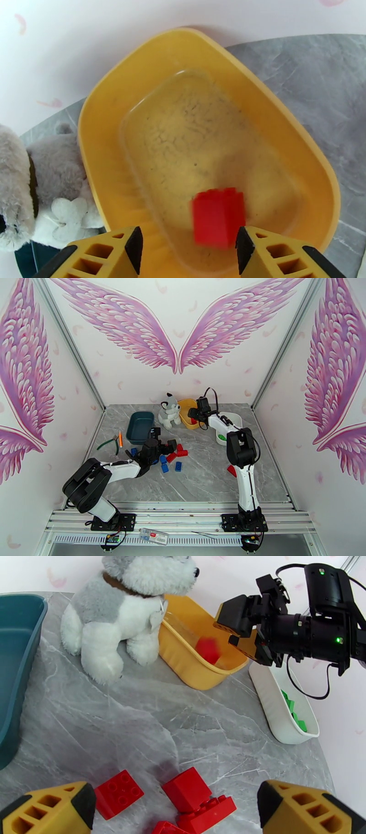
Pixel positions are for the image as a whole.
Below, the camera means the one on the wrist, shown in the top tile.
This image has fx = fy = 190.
the yellow tray at pixel 87,137 offset left or right of the gripper - 10.7 cm to the left
the yellow tray at pixel 87,137 ahead of fingertips along the approach axis - 10.6 cm
the yellow tray at pixel 87,137 vertical offset from gripper line, tool frame - 0.4 cm up
